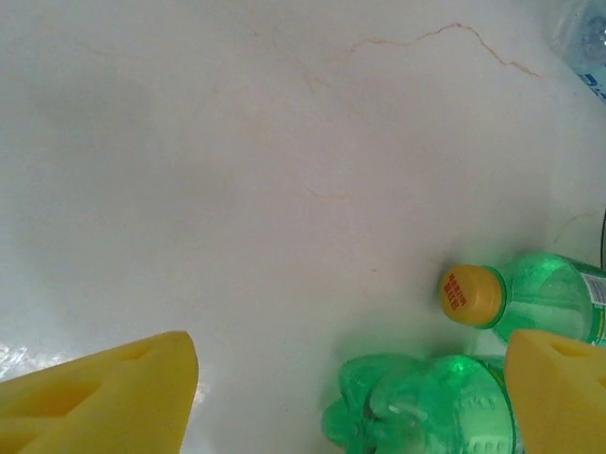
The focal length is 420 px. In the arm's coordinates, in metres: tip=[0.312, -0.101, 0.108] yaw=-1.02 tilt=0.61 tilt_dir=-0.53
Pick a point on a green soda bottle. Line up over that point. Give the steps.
Green soda bottle: pixel (403, 405)
Where the gripper would land: (231, 250)
Gap right in the image ≈ 0.056 m
Gap up in the image ≈ -0.067 m
Image right, in the arm's axes = (cos(yaw), sin(yaw)) = (cos(-1.02), sin(-1.02)) = (0.523, -0.852)
Image up, in the arm's axes = (-sin(yaw), cos(yaw)) = (0.852, 0.523)
Move = gap right × image right + gap up × image up = 0.056 × (0.523, -0.852) + (-0.067) × (0.852, 0.523) = (-0.028, -0.083) m
Target = tip + move = (0.312, -0.101) + (-0.028, -0.083) = (0.284, -0.184) m
Distance to move = √((-0.028)² + (-0.083)²) = 0.088 m
Lined up before the move (within 0.02 m)? 0.088 ≥ 0.02, so no
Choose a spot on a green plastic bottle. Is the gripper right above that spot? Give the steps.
Green plastic bottle: pixel (561, 295)
Where the gripper would land: (231, 250)
Gap right in the image ≈ 0.152 m
Gap up in the image ≈ -0.038 m
Image right, in the arm's axes = (cos(yaw), sin(yaw)) = (cos(-1.02), sin(-1.02)) = (0.523, -0.852)
Image up, in the arm's axes = (-sin(yaw), cos(yaw)) = (0.852, 0.523)
Move = gap right × image right + gap up × image up = 0.152 × (0.523, -0.852) + (-0.038) × (0.852, 0.523) = (0.047, -0.149) m
Target = tip + move = (0.312, -0.101) + (0.047, -0.149) = (0.359, -0.250) m
Distance to move = √(0.047² + (-0.149)²) = 0.156 m
Lined up (within 0.02 m)? 0.156 ≥ 0.02, so no
